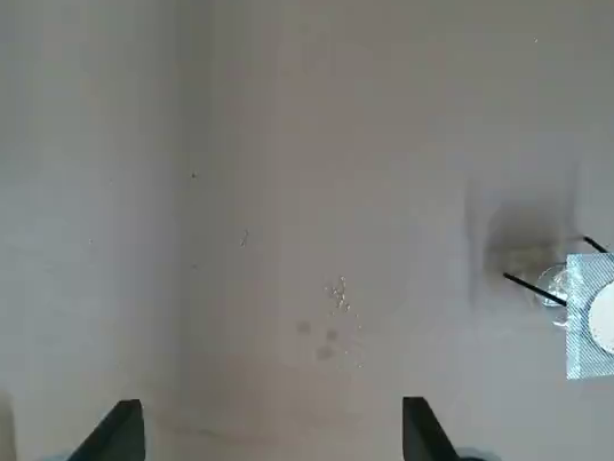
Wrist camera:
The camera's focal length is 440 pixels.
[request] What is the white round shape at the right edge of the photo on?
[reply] a silvery, mesh-textured square
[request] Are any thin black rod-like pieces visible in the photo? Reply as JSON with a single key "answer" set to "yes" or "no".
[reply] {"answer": "yes"}
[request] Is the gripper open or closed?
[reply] The gripper is open.
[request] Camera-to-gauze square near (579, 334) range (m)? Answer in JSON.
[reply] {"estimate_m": 0.424}
